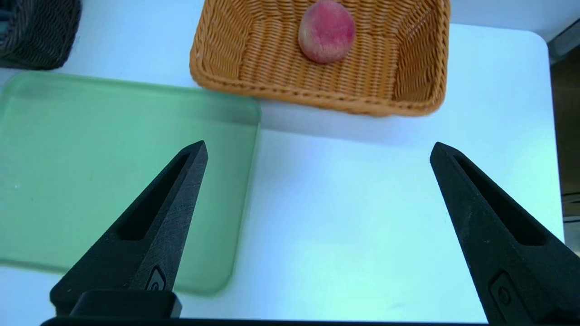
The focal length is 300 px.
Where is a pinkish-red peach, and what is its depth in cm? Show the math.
Pixel: (327, 31)
Edge pixels: (301, 19), (351, 44)
Size in pixels = √((351 − 301)² + (44 − 19)²) = 56 px
Real size ≈ 7.3 cm
Distance = focal length × real size ÷ size in pixels = 300 × 7.3 ÷ 56 = 39.1 cm
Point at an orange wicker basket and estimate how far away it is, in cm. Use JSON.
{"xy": [248, 61], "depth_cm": 43.0}
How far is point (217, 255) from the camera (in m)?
0.367
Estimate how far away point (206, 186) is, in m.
0.390
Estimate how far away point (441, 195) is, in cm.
38.3
